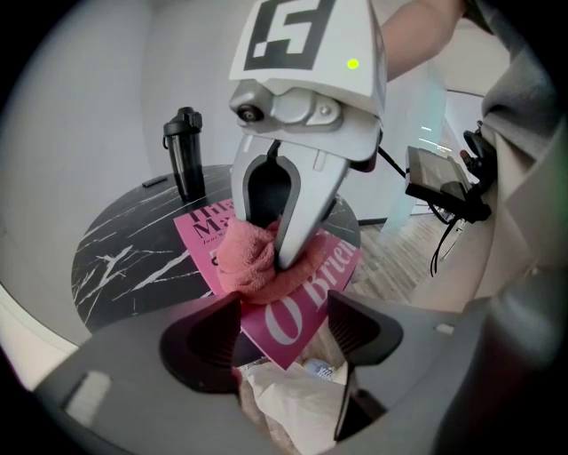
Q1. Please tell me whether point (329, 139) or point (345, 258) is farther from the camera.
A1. Point (345, 258).

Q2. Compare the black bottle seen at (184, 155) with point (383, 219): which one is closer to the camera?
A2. The black bottle seen at (184, 155).

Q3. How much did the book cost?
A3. I can't tell the book's price from this photo.

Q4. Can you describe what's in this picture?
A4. A gripper is over a pinkish cloth and a pink book at a round marble-patterned table, with a dark bottle standing on the table and a person partly visible on the right.

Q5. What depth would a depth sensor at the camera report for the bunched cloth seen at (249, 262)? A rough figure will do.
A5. 11 cm.

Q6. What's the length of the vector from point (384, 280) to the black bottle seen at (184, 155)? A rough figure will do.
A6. 136 cm.

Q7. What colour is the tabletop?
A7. The tabletop is black with white marble-like veins.

